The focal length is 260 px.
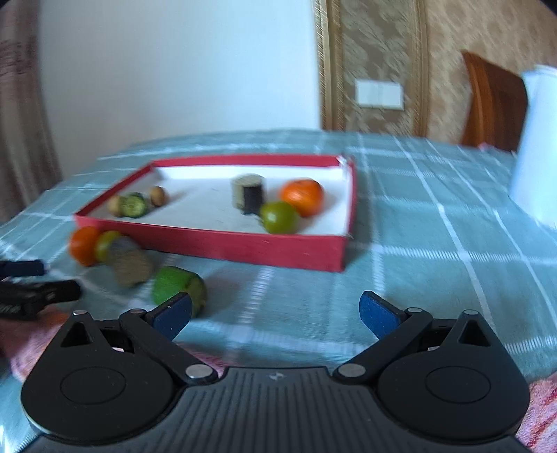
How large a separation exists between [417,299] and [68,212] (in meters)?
0.50

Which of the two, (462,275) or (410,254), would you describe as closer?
(462,275)

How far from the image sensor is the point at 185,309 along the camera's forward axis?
114mm

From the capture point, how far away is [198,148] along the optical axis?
56.4 cm

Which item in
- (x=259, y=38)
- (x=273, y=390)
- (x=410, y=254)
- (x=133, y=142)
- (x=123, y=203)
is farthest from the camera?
(x=133, y=142)

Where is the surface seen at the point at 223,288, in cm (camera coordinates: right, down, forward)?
(-4.0, 4.2, 19.1)

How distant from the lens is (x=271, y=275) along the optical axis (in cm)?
20.0

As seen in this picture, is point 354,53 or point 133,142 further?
point 133,142

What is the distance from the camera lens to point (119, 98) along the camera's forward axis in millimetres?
798

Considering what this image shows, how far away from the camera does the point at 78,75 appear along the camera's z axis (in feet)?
2.32

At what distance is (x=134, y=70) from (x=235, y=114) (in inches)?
18.04

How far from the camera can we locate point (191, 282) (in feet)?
0.53

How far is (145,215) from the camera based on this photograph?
296 millimetres

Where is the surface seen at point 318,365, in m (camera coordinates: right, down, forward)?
(0.024, 0.075, 0.133)

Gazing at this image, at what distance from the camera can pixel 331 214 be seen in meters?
0.27

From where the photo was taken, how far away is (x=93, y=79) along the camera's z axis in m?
0.73

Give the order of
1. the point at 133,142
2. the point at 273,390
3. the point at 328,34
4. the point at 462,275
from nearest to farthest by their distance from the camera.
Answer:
the point at 273,390
the point at 462,275
the point at 328,34
the point at 133,142

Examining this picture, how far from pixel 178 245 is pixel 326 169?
0.21m

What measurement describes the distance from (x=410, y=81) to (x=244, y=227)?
2.827 ft

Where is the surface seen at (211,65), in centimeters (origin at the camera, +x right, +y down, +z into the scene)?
(-22.9, -58.9, 76.6)

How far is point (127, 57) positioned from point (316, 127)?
79.6 centimetres

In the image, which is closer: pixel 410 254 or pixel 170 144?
pixel 410 254

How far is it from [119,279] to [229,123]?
0.82 m
